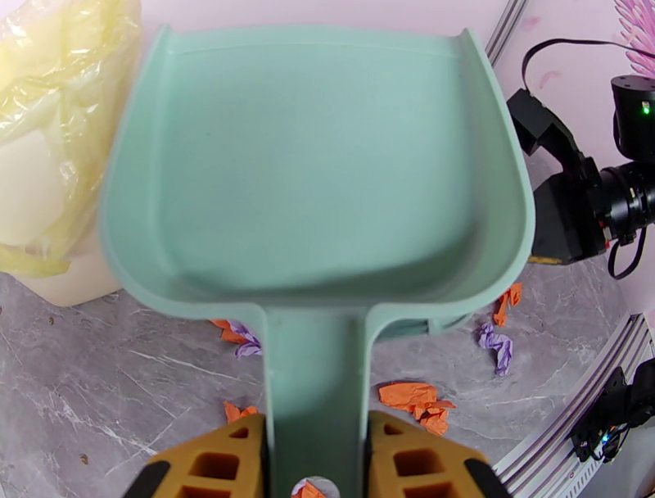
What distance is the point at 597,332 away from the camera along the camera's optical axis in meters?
0.430

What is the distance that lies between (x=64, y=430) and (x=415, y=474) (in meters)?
0.378

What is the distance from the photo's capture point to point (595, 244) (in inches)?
6.98

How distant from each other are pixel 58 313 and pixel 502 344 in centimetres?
54.9

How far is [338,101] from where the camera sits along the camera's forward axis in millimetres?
119

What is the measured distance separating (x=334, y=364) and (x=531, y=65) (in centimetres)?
87.5

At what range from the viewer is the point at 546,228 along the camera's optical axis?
20.3cm

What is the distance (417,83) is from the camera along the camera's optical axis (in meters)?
0.121

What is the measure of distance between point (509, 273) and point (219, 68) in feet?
0.417

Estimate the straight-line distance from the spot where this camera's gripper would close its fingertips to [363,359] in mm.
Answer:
32

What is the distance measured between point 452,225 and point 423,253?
0.049 feet

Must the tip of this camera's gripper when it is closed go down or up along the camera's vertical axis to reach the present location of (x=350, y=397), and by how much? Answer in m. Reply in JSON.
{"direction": "up", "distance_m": 0.016}

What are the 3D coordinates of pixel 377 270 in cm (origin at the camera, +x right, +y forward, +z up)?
(1.9, 11.4, -0.5)

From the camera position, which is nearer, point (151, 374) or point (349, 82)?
point (349, 82)

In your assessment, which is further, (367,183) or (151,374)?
(151,374)

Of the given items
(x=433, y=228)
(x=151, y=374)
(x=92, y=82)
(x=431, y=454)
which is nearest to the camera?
(x=431, y=454)

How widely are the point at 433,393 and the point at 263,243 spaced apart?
30.0cm

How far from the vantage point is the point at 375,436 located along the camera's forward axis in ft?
0.247

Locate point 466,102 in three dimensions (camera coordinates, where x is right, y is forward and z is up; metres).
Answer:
(0.059, 0.119, 0.062)

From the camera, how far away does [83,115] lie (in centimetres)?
14.5

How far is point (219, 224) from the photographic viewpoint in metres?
0.113

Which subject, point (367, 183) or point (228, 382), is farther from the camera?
point (228, 382)

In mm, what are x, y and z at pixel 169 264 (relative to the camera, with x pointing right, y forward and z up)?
(-51, 109, -3)

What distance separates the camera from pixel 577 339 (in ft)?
1.368

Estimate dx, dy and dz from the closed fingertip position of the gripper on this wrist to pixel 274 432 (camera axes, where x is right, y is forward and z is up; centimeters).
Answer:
(-1.3, -1.9, 0.7)

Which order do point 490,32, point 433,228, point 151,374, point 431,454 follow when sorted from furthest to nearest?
1. point 490,32
2. point 151,374
3. point 433,228
4. point 431,454

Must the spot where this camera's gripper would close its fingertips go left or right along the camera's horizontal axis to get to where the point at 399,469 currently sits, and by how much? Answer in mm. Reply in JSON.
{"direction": "right", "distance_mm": 18}
